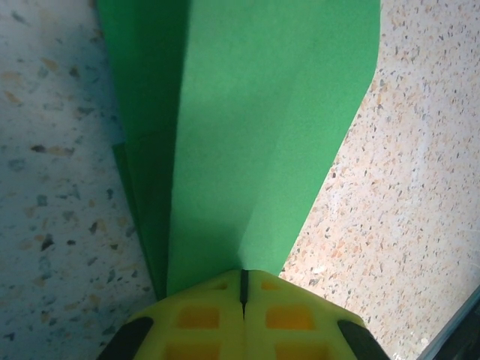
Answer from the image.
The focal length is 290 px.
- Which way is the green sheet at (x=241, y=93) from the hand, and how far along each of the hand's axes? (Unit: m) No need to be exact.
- 0.00 meters left, 0.06 meters up, 0.00 meters forward.
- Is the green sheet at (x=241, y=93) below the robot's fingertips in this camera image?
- No.
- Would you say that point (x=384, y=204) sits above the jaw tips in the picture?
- Yes.
